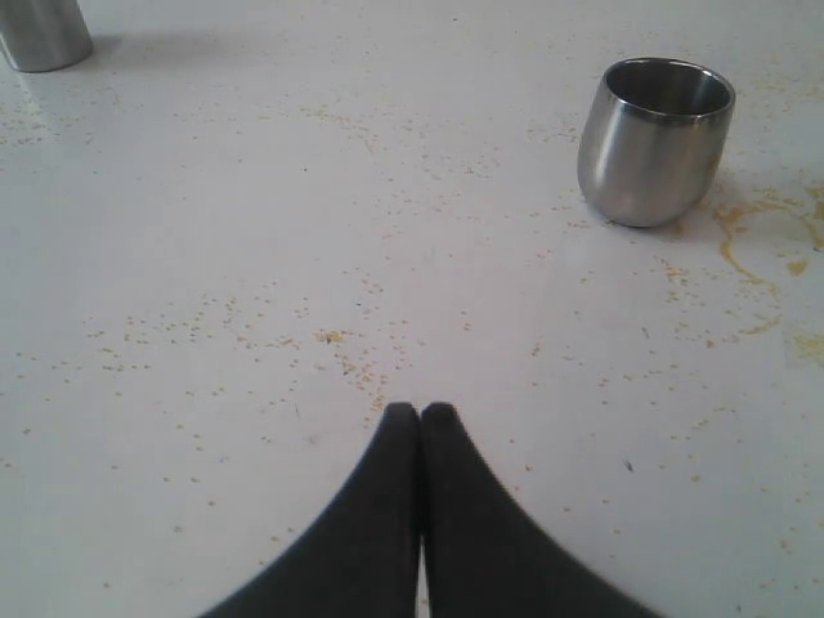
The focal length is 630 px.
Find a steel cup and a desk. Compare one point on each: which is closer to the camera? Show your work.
Steel cup: at (653, 140), depth ≈ 32.6 cm
Desk: at (233, 232), depth ≈ 36.6 cm
Depths: 32.6 < 36.6
Closer: steel cup
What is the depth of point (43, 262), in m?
0.346
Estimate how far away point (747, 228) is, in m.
0.368
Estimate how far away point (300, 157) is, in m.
0.429
